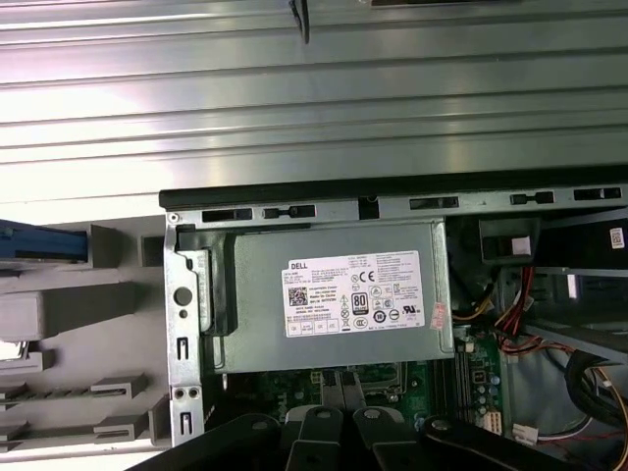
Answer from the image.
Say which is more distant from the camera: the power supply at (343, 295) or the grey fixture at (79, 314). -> grey fixture
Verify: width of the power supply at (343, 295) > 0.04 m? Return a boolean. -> True
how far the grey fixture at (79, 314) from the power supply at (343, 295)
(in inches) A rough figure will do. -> 7
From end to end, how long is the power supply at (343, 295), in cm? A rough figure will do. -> 12
